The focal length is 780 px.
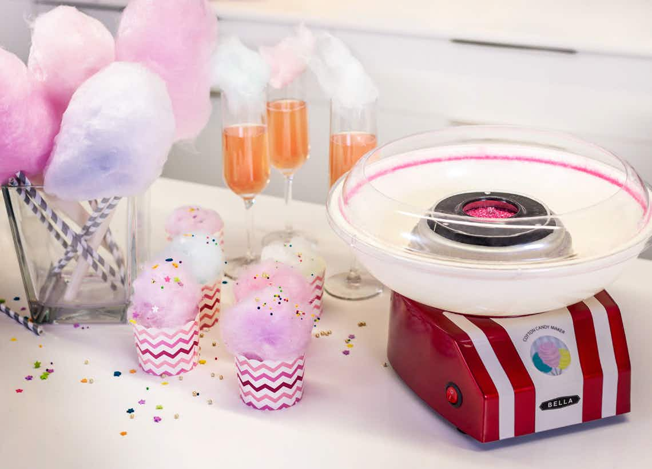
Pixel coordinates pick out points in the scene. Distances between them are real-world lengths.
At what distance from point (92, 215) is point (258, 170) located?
12.3 inches

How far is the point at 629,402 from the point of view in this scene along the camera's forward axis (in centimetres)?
100

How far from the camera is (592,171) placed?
45.3 inches

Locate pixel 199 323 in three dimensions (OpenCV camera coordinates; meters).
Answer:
(-0.20, 0.14, 1.22)

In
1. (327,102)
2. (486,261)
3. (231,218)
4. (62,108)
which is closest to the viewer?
(486,261)

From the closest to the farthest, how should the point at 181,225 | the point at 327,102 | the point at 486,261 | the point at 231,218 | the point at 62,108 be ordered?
the point at 486,261, the point at 62,108, the point at 181,225, the point at 231,218, the point at 327,102

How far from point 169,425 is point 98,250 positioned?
0.33 metres

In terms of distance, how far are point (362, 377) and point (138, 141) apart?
449 mm

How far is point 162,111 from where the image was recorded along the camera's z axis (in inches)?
40.2

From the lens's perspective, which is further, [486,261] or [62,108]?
[62,108]

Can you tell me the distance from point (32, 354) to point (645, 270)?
3.47 ft

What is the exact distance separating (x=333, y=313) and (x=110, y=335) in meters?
0.35

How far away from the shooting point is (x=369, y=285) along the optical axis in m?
1.37

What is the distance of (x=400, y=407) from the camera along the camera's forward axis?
1.04 meters

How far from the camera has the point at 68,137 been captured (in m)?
1.00

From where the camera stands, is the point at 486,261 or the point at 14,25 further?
the point at 14,25

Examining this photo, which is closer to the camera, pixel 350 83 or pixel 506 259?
pixel 506 259

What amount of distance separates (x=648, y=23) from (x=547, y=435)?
129 centimetres

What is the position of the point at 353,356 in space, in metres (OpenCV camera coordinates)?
(0.04, 0.18, 1.16)

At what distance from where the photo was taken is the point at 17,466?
3.06ft

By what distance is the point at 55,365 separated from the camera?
1135 mm

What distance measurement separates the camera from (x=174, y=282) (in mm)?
1071

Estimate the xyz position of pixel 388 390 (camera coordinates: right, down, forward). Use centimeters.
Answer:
(9, 22, 108)
